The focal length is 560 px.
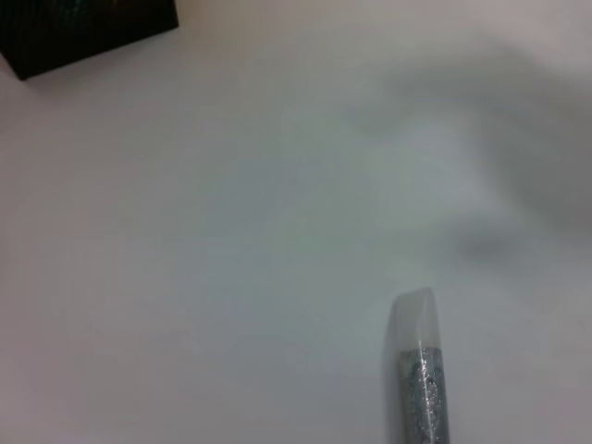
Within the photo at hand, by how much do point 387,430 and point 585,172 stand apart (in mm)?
131

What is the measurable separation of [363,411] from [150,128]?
0.136m

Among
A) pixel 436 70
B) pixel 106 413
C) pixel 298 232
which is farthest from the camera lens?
pixel 436 70

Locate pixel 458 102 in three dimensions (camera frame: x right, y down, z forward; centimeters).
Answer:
(7.1, -5.2, 23.9)

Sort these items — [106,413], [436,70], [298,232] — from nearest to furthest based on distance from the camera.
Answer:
[106,413] < [298,232] < [436,70]

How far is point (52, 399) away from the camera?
0.626 feet

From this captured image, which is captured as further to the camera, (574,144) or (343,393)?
(574,144)

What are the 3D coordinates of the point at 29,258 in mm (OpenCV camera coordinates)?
(-95, 12, 208)

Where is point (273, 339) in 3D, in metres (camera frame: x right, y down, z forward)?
(-0.006, 0.041, 0.200)

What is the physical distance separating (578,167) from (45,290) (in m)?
0.211

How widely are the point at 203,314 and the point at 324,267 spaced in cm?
4.7

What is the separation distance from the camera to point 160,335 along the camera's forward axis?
199 millimetres

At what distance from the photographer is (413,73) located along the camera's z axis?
24.4cm

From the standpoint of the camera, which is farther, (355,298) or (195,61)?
(195,61)

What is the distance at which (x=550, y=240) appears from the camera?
8.58 inches

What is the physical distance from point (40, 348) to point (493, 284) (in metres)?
0.164

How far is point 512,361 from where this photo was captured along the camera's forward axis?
20.0 cm

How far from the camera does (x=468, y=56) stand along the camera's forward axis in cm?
24.8

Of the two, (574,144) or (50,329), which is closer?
(50,329)

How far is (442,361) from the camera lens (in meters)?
0.199

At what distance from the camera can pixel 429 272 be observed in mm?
211

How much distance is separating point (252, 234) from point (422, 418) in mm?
88

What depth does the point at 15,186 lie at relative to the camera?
0.218m
